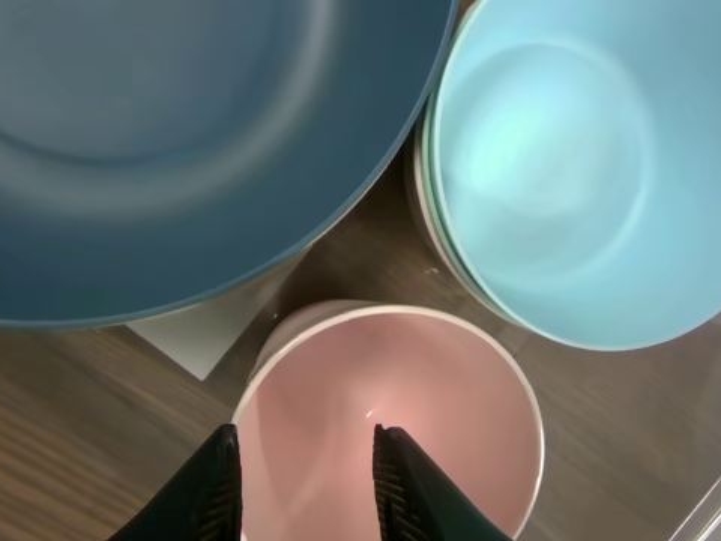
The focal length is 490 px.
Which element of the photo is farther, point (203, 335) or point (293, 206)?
point (203, 335)

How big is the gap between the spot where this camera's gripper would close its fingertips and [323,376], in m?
0.085

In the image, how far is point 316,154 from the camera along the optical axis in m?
0.147

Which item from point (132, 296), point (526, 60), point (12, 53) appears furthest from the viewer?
point (526, 60)

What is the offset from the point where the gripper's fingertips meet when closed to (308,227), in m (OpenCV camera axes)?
(-0.006, -0.046, 0.035)

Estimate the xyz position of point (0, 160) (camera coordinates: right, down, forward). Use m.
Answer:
(-0.110, -0.034, 0.140)

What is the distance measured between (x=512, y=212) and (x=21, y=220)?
0.166 m

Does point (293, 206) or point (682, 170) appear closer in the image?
point (293, 206)

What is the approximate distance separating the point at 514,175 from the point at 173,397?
0.520 ft

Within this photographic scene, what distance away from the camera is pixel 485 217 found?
7.36 inches

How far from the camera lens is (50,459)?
18.1cm

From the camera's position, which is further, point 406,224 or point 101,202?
point 406,224

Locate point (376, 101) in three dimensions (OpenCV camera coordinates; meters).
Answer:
(0.004, -0.048, 0.140)

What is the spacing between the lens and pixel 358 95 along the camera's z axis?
0.145 meters

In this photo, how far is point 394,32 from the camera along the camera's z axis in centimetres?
14.0

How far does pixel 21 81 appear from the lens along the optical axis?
143 mm

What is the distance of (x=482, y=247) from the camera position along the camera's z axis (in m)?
0.187

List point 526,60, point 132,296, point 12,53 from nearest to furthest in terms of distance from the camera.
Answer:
1. point 132,296
2. point 12,53
3. point 526,60

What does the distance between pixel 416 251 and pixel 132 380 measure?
12.6 cm

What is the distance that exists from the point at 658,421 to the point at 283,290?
0.196 meters

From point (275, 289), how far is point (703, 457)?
0.233 metres

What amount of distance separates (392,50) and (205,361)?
0.131m

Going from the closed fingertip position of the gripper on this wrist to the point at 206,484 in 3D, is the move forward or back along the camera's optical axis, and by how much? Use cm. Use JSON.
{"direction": "back", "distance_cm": 2.8}

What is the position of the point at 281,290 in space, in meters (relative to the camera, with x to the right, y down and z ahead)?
(-0.032, 0.008, 0.194)

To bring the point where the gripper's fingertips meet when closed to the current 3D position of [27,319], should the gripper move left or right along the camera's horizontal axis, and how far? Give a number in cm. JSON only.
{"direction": "left", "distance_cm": 7.1}

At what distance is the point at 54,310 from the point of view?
114 millimetres

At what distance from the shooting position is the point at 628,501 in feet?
0.821
